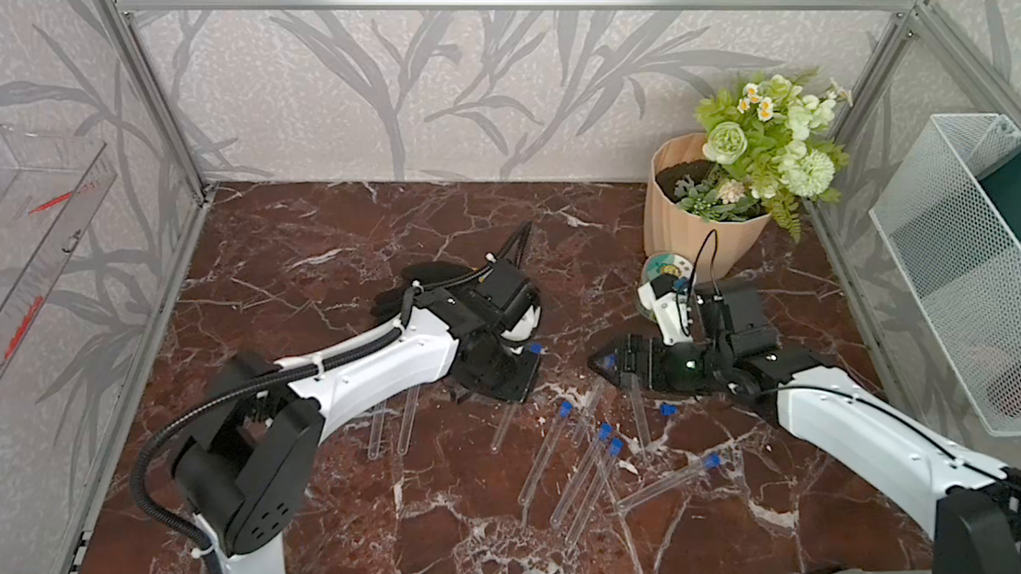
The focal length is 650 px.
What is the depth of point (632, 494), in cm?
86.3
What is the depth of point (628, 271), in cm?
110.6
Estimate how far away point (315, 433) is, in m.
0.471
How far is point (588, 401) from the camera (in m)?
0.948
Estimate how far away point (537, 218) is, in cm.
118.3
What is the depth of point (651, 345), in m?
0.768
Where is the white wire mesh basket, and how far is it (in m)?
(938, 215), 1.046 m
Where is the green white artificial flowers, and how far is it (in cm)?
(758, 168), 88.2 cm
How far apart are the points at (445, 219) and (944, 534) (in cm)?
87.1
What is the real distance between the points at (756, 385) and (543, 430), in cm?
36.0
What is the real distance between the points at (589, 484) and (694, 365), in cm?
24.3
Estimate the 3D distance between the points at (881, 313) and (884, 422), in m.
0.661
